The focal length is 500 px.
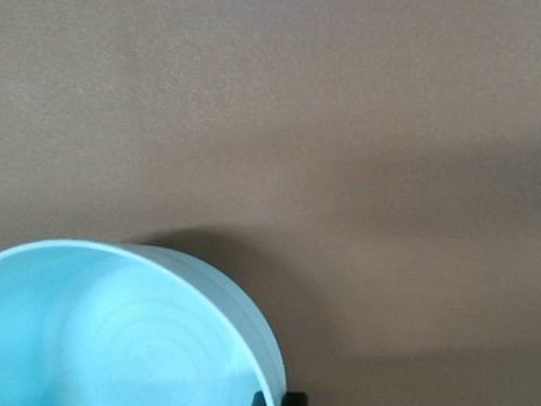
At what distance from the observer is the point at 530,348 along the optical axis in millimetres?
165

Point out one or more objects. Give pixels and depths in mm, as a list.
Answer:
- blue bowl [94,382]: 191 mm

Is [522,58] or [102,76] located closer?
[522,58]

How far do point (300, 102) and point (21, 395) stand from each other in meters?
0.143

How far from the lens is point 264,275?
0.177 m

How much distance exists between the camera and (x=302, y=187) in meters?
0.171

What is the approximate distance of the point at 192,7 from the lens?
168 mm

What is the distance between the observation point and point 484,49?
0.155m

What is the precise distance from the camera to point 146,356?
185mm

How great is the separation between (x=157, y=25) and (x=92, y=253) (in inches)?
3.06

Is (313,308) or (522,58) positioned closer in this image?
(522,58)

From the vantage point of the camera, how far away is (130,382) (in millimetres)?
189

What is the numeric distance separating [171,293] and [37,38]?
0.317 ft

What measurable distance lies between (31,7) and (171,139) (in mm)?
62

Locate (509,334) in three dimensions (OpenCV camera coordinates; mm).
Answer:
(84, 46, 166)

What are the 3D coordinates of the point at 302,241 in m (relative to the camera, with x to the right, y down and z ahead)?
(0.011, 0.014, 0.173)

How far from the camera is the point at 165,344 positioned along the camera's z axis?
0.600ft
